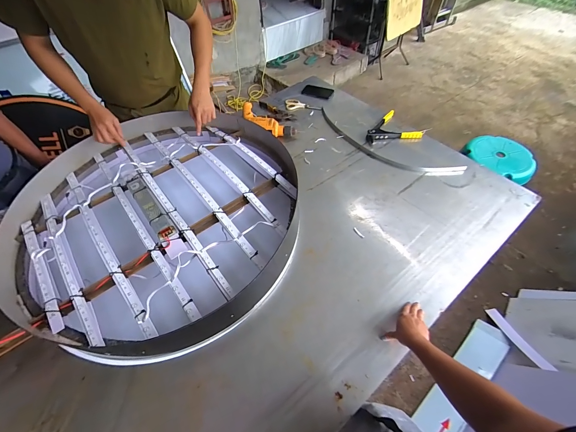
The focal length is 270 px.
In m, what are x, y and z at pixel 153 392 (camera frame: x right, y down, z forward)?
(-0.330, 0.433, 0.664)

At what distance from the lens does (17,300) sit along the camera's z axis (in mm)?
730

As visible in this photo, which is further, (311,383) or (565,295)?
(565,295)

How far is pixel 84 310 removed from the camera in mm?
687

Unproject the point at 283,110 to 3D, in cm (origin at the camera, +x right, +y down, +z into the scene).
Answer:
(-2.5, -54.0, 138.4)

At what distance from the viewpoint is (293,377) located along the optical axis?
0.68 meters

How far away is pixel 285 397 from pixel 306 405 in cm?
5.1

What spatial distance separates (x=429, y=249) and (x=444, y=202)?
25.6 centimetres

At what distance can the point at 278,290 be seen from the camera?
30.84 inches

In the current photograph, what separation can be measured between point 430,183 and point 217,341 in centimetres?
94.9

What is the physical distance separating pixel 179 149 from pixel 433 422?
5.174 feet

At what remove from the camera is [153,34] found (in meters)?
0.92

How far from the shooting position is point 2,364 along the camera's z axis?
0.70 meters

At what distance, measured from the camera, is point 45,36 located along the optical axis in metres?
0.88

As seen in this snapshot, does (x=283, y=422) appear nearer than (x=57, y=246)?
Yes

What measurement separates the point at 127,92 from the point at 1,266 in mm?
704

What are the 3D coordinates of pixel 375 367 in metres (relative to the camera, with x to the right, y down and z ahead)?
(0.219, 0.378, 0.677)

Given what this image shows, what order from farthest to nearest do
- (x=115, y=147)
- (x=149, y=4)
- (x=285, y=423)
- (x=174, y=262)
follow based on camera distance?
(x=115, y=147)
(x=149, y=4)
(x=174, y=262)
(x=285, y=423)

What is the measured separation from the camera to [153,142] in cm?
112.9

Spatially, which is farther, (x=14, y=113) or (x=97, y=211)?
(x=14, y=113)

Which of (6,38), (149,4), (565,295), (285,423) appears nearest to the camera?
(285,423)

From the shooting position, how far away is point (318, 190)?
3.400 ft

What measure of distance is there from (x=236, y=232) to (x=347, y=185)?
0.52 m
